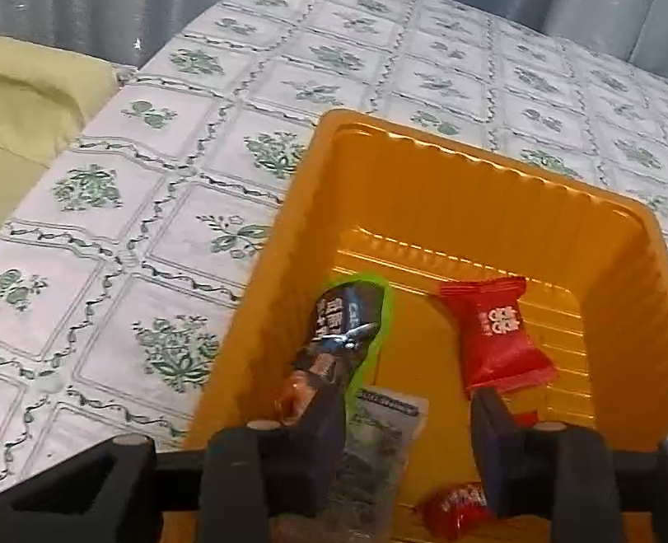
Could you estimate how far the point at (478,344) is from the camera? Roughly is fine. 309 mm
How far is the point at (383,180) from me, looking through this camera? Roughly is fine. 364 mm
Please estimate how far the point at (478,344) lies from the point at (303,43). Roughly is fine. 369 mm
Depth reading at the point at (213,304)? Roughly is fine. 321 mm
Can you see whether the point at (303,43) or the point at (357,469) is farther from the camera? the point at (303,43)
